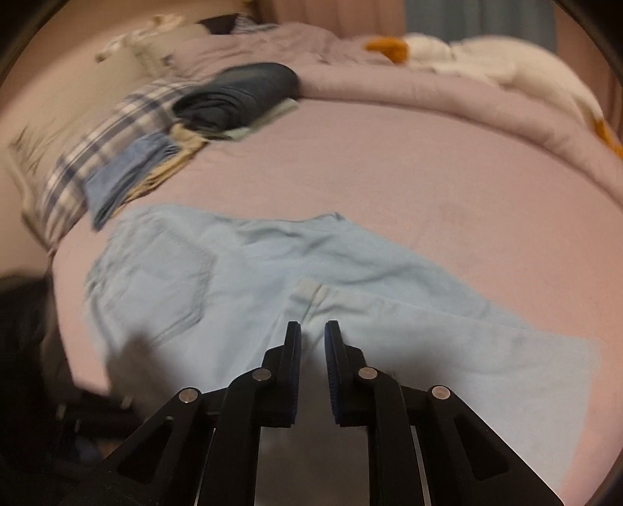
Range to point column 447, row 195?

21.2 cm

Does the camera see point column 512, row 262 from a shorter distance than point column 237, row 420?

no

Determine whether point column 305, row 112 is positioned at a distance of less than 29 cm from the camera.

no

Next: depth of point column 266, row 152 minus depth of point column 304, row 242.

14.0 cm

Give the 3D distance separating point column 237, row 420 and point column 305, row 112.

51.1 cm

